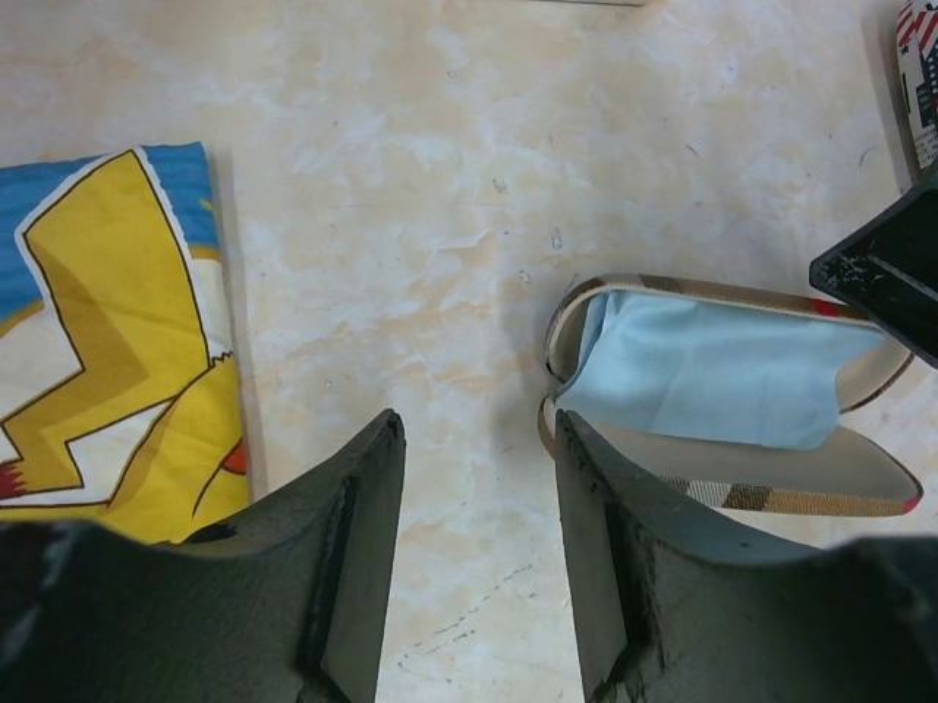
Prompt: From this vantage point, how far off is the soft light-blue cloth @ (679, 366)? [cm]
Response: approx. 23.7 centimetres

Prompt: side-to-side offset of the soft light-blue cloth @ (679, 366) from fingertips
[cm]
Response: 8.2 centimetres right

